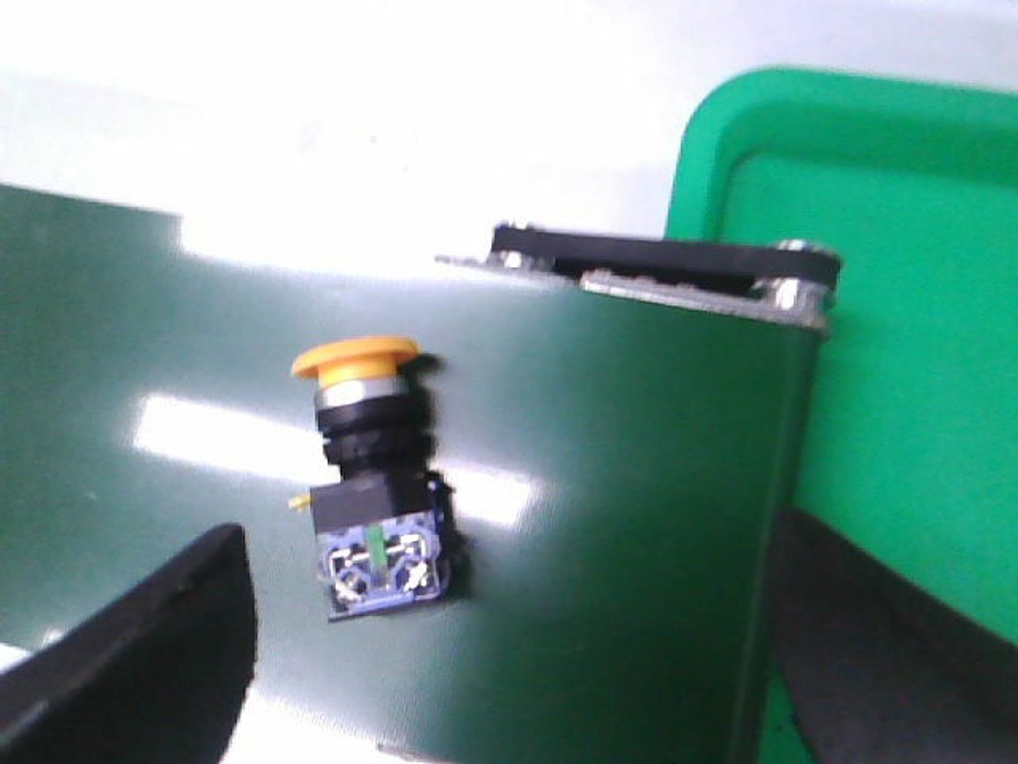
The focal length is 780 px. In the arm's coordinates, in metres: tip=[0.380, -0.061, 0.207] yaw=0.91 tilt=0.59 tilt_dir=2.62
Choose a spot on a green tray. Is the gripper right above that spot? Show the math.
Green tray: at (896, 174)
Where the gripper would land: (561, 560)
Error right in the picture: about 0.133 m
Error up in the picture: about 0.144 m
Picture right, in the arm's axes = (cos(yaw), sin(yaw)) = (cos(0.91), sin(0.91)) = (0.614, 0.790)
Picture up, in the arm's axes = (-sin(yaw), cos(yaw)) = (-0.790, 0.614)
Move = error right * picture right + error up * picture up = 0.133 * (0.614, 0.790) + 0.144 * (-0.790, 0.614) = (-0.032, 0.193) m
New position = tip + move = (0.380, -0.061) + (-0.032, 0.193) = (0.348, 0.132) m
Distance to move = sqrt((-0.032)^2 + 0.193^2) = 0.196 m
Lined up (within 0.02 m)? 0.196 >= 0.02, so no
